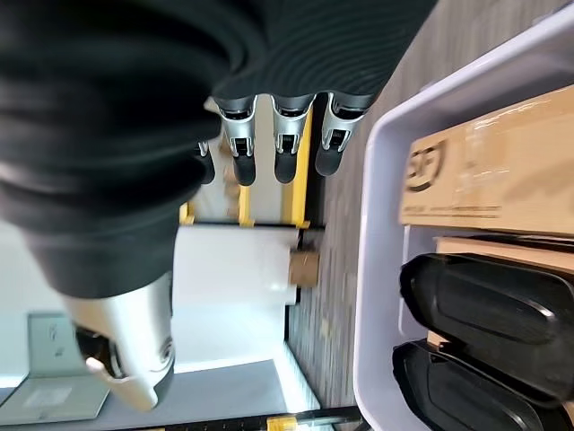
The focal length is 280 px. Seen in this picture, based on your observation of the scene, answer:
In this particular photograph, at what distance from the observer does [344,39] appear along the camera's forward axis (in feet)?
0.220

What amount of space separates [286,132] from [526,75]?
0.719ft

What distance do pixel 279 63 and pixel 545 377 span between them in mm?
191

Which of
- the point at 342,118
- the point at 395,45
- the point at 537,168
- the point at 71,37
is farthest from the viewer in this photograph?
the point at 537,168

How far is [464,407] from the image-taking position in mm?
175

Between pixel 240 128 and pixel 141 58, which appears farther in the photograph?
pixel 240 128

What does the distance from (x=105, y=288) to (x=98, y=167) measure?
31 mm

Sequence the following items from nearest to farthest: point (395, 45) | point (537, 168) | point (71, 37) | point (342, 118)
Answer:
point (71, 37), point (395, 45), point (342, 118), point (537, 168)

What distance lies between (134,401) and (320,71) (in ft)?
0.380

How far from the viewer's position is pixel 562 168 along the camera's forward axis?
6.73 inches

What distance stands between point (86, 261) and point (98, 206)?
15 millimetres

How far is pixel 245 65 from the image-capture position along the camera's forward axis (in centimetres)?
6.7

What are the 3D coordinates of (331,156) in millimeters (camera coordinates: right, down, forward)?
(33, -41, 160)

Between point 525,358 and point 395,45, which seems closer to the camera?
point 395,45

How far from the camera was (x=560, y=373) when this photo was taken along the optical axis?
0.135 meters

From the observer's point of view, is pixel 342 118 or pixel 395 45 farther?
pixel 342 118

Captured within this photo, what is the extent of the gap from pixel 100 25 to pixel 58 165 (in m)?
0.024

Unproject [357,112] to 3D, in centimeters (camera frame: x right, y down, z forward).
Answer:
(3.6, -5.0, 12.2)

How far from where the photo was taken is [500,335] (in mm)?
163

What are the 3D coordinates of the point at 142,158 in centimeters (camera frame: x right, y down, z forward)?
(-2.5, -1.4, 5.5)

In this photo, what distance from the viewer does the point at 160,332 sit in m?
0.085

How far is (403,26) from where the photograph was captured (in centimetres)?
6.7

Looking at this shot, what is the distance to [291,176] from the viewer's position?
19.9 centimetres
